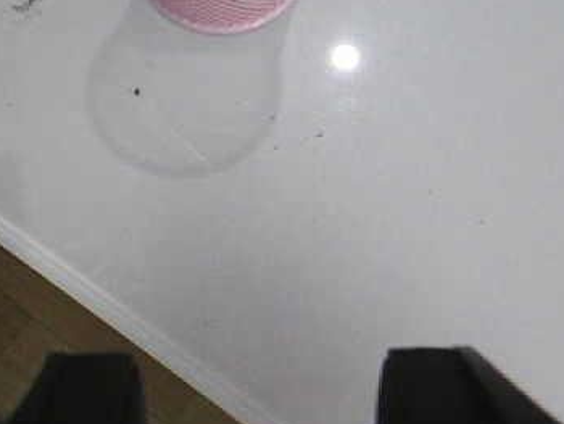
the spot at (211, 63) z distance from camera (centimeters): 38.0
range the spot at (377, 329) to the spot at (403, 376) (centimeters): 23.6
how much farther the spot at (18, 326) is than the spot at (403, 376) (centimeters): 101.3
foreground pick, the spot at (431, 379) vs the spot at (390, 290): spot at (431, 379)
